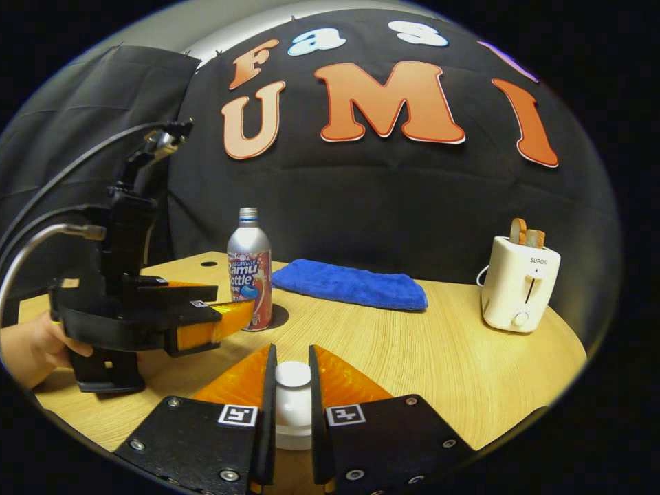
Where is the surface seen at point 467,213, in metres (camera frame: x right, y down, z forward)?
(0.328, -0.091, 0.441)

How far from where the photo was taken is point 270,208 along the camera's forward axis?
652 millimetres

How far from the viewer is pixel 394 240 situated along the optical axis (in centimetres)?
53.9

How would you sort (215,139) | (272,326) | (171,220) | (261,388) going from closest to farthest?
(261,388) < (272,326) < (215,139) < (171,220)

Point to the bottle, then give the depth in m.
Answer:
(249, 278), 0.281 m

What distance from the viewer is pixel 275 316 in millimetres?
356

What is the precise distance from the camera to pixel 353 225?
1.870ft

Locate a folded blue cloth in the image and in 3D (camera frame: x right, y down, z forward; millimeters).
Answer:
[350,284], at (47, 94, 482)

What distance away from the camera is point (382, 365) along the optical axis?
0.790ft

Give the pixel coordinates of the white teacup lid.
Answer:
[293, 377]

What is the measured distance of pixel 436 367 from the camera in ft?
0.738

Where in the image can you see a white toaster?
[520, 283]

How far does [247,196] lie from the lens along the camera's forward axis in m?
0.679

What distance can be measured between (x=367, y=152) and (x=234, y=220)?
0.516 meters

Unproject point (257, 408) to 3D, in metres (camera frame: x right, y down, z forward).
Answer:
(-0.026, 0.076, 0.063)

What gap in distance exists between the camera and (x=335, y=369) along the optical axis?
11.2 centimetres

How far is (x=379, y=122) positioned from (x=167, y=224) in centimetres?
100.9

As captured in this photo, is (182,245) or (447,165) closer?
(447,165)

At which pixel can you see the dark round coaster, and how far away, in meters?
[279, 317], 0.357 meters

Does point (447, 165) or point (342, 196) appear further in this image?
point (342, 196)

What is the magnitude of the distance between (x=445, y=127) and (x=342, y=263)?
0.492m

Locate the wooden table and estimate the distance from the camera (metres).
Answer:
[453, 357], 0.240 metres

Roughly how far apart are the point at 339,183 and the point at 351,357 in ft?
1.505
